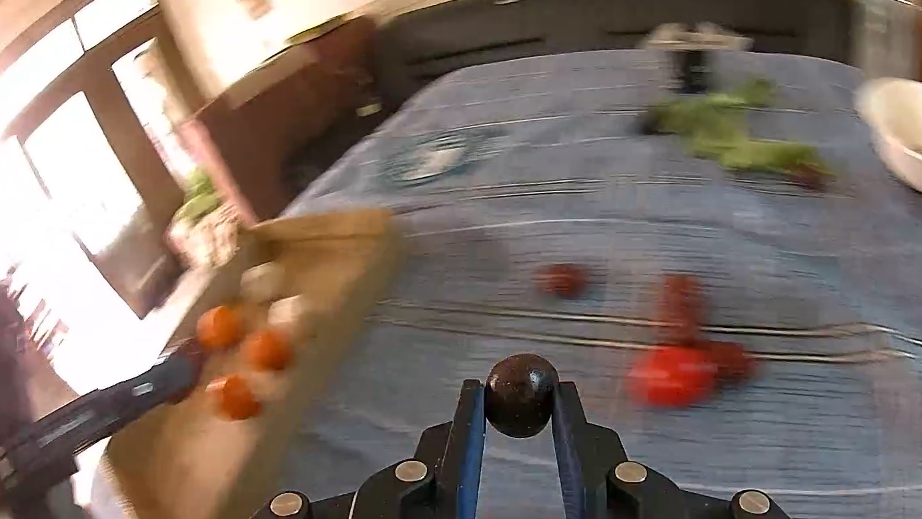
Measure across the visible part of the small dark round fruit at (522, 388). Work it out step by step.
Real span ~ 2.5 cm
Endpoints: (522, 353), (522, 437)
Span in the image = 437 - 353 = 84 px
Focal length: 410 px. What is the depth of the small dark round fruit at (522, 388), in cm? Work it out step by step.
Depth = focal length * real span / span in the image = 410 * 2.5 / 84 = 12.2 cm
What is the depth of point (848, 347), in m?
0.161
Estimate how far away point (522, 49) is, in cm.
122.4
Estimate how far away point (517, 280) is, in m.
0.269
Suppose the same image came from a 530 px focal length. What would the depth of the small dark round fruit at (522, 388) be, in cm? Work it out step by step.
Depth = focal length * real span / span in the image = 530 * 2.5 / 84 = 15.8 cm
